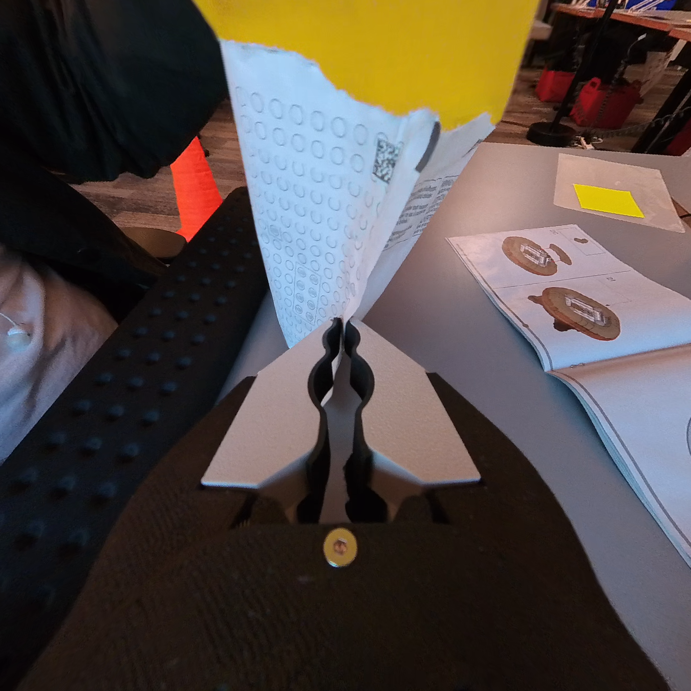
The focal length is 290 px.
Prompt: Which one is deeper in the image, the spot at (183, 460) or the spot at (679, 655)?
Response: The spot at (679, 655).

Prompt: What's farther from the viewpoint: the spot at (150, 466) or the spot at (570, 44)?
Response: The spot at (570, 44).

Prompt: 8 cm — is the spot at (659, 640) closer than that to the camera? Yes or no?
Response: No.

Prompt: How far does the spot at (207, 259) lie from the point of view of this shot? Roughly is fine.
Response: 28 cm.

